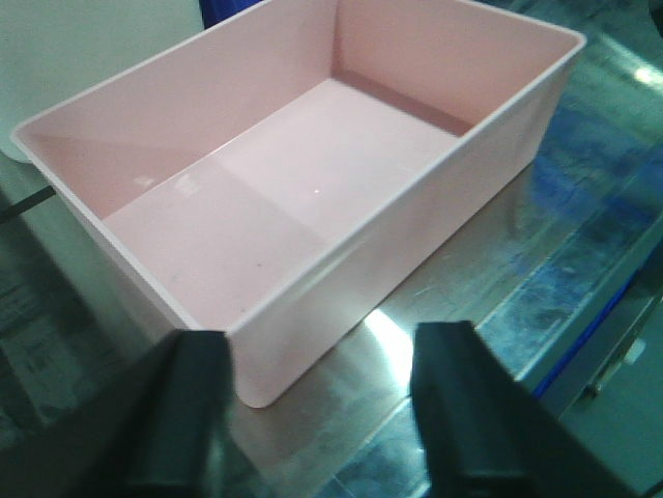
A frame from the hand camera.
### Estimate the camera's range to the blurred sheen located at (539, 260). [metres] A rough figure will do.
0.35

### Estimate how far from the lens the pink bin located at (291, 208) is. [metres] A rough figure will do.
0.39

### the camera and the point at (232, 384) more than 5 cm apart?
yes

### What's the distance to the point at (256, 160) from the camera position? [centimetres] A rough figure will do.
44

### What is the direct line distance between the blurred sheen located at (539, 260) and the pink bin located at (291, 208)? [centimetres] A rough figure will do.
18

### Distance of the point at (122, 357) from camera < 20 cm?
no

